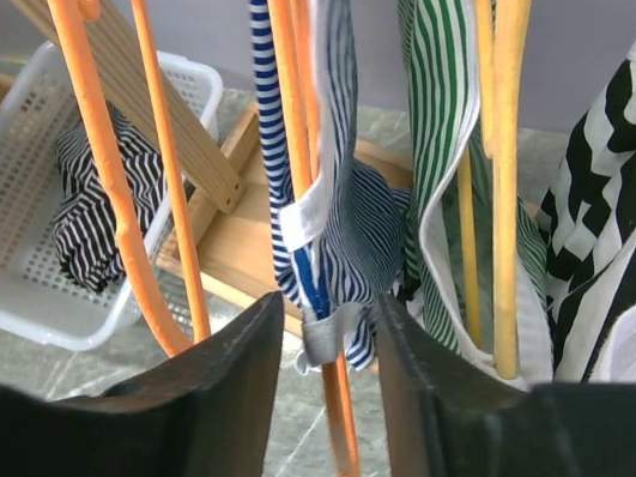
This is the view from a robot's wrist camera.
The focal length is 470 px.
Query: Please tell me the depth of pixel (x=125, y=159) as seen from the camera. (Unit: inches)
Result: Roughly 22.0in.
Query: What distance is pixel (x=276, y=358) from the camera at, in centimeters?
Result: Pixel (x=276, y=358) sits about 13.6cm away.
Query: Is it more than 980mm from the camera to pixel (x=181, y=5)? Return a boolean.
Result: false
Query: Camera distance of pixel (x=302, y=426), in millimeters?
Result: About 517mm from the camera.
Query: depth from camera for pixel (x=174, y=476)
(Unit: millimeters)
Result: It's roughly 61mm from the lens.
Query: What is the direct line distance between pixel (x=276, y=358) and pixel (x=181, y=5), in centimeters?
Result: Close to 53.4cm.
